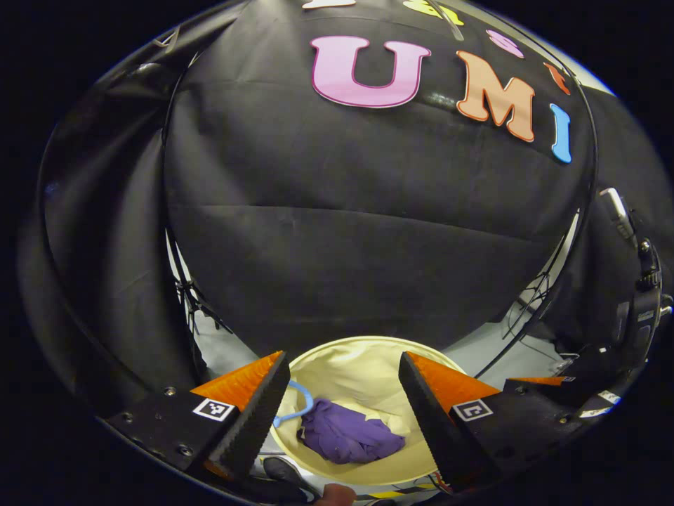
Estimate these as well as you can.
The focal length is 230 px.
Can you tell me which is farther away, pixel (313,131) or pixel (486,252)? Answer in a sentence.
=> Pixel (486,252) is farther.
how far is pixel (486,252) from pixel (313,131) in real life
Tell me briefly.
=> About 55.7 cm apart.
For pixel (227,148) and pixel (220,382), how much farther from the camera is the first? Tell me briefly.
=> 30.5 cm.
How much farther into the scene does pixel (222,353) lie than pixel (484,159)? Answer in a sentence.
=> It's 34.3 cm farther away.
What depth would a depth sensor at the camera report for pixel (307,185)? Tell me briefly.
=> Depth: 45.9 cm.
